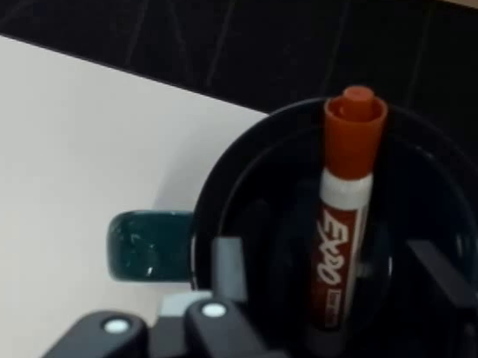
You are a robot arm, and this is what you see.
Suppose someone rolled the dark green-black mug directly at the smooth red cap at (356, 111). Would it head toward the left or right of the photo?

Right.

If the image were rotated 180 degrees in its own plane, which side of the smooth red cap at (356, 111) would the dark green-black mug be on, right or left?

Right.

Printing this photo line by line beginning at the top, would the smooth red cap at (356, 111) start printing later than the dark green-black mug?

No.

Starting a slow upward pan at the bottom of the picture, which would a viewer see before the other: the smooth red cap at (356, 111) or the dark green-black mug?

The dark green-black mug.

